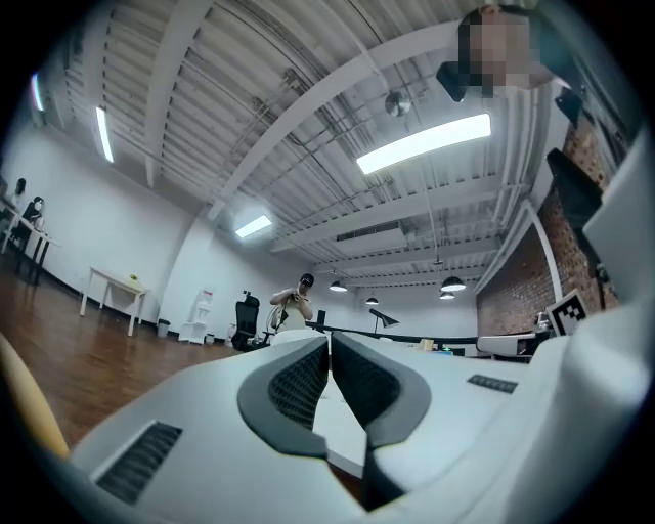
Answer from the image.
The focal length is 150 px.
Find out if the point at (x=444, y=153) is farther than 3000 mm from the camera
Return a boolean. false
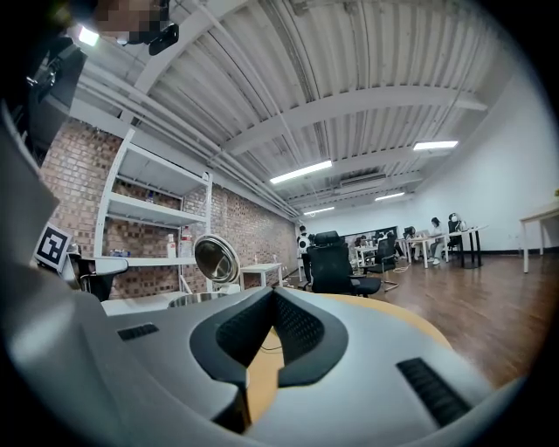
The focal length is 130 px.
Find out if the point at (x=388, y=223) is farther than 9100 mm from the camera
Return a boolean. false
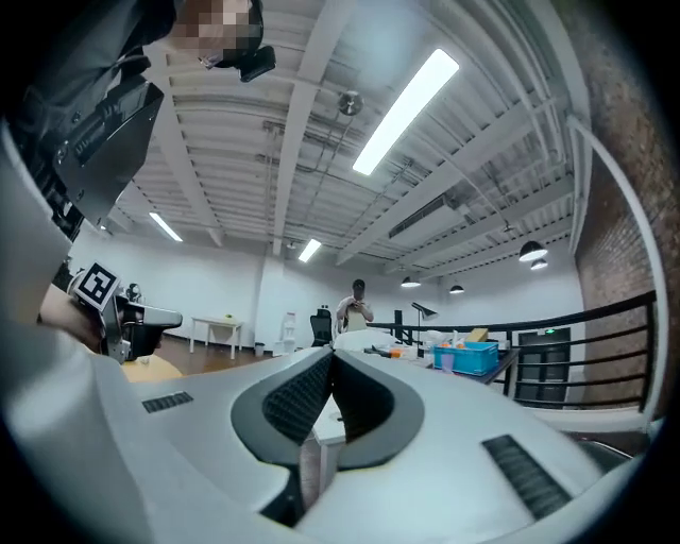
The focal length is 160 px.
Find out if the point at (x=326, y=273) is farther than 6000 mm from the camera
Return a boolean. false
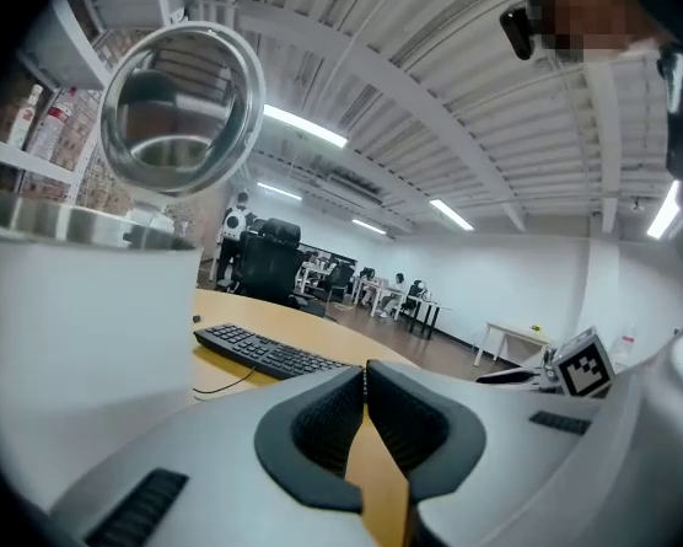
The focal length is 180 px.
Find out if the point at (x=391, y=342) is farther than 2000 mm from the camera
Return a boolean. true
